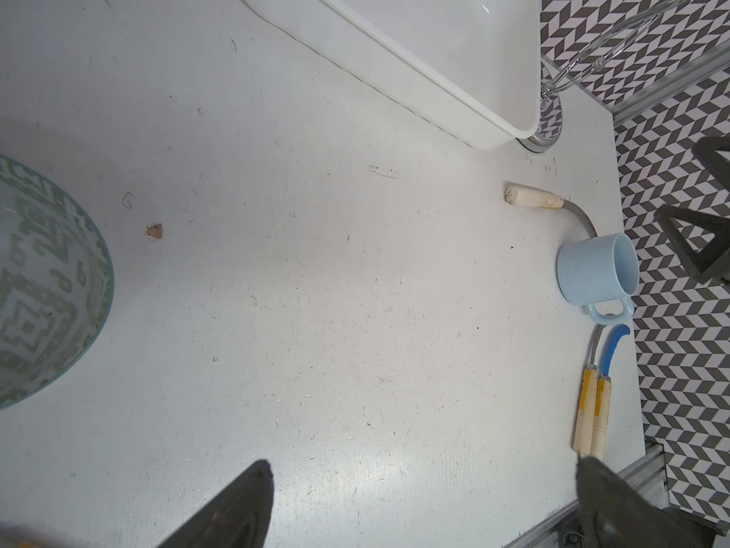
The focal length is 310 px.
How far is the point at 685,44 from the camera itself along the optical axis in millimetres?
508

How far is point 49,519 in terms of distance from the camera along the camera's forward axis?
0.648 ft

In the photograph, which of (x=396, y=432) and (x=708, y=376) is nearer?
(x=396, y=432)

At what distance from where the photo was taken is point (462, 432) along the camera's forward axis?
0.336 meters

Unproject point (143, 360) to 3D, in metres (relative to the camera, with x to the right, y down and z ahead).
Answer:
(-0.148, 0.057, 0.227)

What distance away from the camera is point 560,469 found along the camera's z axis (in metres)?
0.405

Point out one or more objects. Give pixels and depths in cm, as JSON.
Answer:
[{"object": "mug", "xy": [594, 272], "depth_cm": 41.1}]

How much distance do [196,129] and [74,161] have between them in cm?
7.6

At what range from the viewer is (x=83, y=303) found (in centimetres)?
20.2

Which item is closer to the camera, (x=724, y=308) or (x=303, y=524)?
(x=303, y=524)

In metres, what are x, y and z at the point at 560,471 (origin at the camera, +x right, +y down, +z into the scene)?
(0.290, 0.274, 0.404)

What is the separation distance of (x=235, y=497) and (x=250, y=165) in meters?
0.250

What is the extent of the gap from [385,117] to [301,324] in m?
0.234

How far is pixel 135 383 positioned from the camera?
0.733ft

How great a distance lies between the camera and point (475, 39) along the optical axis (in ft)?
1.473

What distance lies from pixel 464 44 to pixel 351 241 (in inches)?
13.34

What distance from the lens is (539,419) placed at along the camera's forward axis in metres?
0.400

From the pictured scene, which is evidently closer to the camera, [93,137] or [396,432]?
[93,137]
